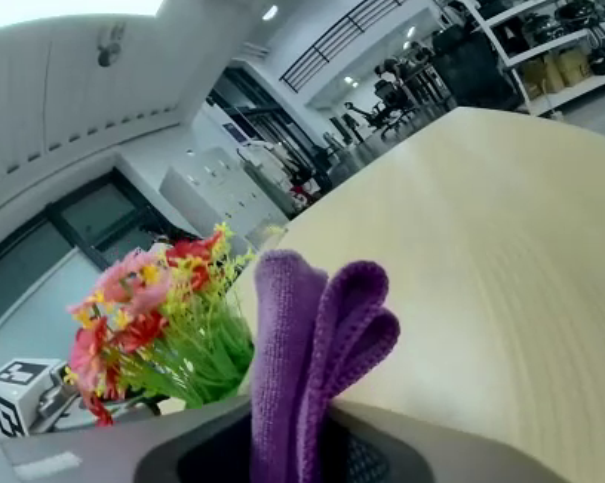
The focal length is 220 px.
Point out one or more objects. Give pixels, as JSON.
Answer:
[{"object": "folded purple cloth", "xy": [297, 385]}]

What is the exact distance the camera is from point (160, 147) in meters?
2.71

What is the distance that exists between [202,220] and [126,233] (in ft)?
3.11

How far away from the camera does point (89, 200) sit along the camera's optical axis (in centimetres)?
208.3

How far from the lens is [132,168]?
2.29 metres

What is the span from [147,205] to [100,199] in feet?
1.99

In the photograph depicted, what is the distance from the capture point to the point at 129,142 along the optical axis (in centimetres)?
240.0

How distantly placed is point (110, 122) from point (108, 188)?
32.25 inches

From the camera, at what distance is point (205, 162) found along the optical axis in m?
2.51

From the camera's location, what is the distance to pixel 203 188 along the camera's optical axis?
229.2 centimetres

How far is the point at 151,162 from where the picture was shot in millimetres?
2507

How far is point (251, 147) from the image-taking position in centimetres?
356.8

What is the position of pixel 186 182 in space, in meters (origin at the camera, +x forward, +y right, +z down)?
(2.184, -1.185, -0.640)

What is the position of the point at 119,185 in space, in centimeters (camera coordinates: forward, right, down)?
(240.3, -229.6, -81.1)

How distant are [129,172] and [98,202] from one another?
0.52m
